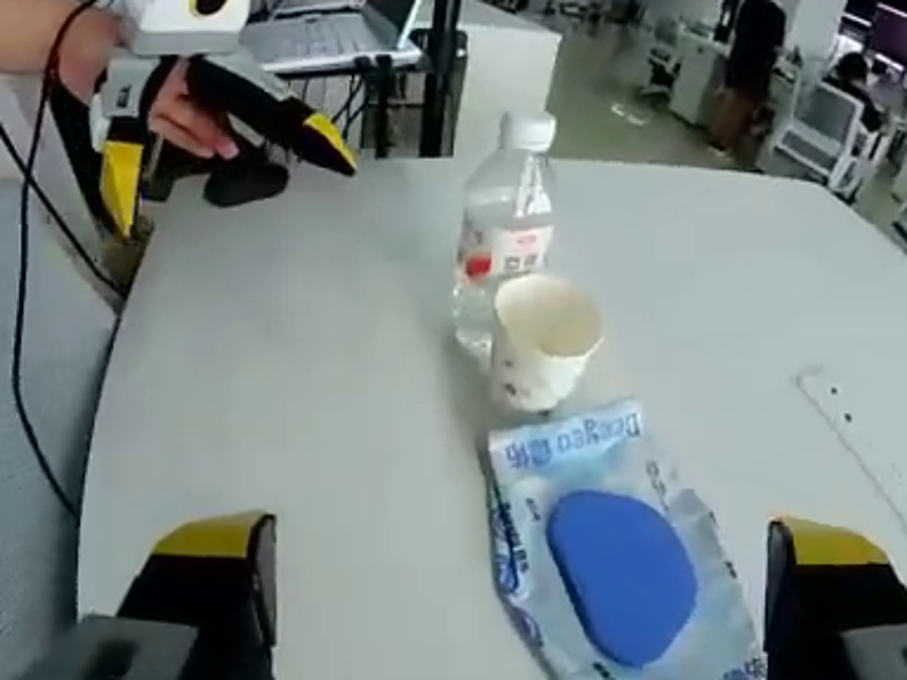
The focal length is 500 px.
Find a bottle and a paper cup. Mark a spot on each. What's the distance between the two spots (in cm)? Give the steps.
Bottle: pixel (509, 211), depth ≈ 29.8 cm
Paper cup: pixel (546, 341), depth ≈ 28.3 cm
Gap in the image plane ≈ 8.1 cm
Depth gap = 29.8 − 28.3 = 1.5 cm
Total distance = √(gap in the image plane² + depth gap²) = √(8.1² + 1.5²) = 8.2 cm
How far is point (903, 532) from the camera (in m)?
0.287
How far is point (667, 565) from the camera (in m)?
0.248
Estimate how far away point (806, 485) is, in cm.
32.0
